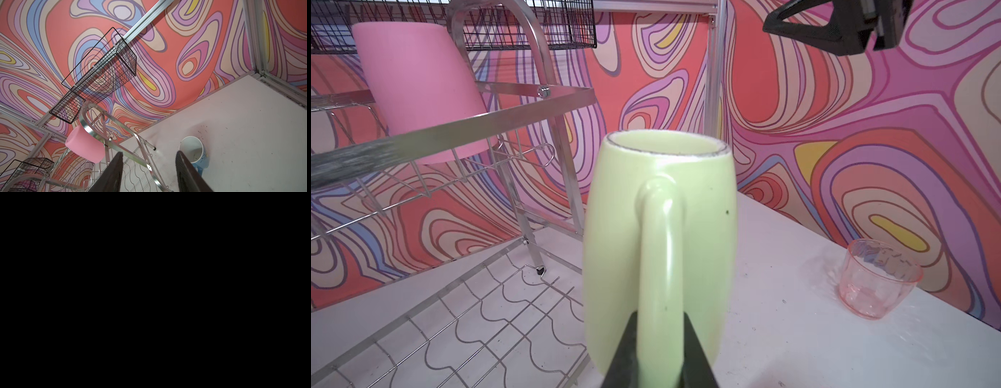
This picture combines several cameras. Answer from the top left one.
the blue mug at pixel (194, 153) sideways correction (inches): right by 7
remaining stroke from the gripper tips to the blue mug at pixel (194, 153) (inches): 8
